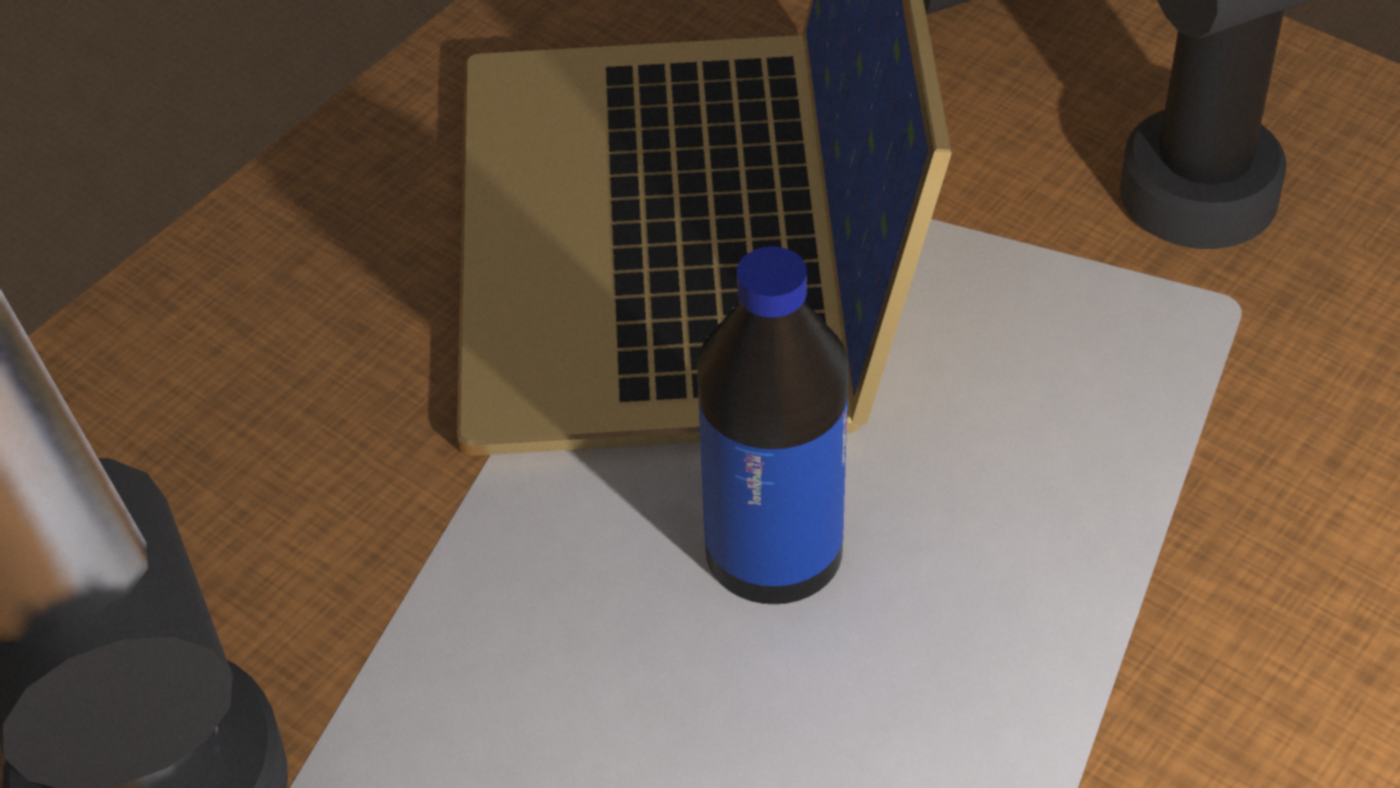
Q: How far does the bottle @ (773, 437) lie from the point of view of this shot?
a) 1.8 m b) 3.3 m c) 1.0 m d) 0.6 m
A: c
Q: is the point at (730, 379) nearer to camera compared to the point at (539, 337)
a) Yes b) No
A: a
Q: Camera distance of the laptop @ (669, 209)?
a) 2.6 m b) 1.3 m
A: b
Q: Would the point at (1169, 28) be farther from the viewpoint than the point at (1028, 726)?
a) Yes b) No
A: a
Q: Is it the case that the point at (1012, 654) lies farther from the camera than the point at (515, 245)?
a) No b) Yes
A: a
